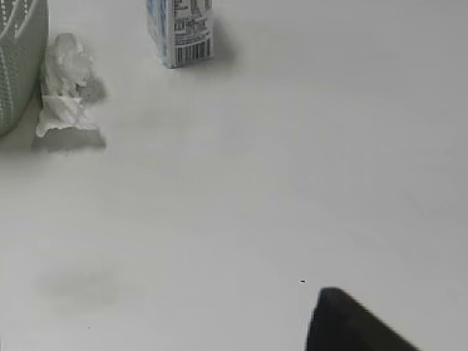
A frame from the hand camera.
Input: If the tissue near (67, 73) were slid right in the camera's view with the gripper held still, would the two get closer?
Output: yes
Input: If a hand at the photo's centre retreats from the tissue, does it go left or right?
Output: right
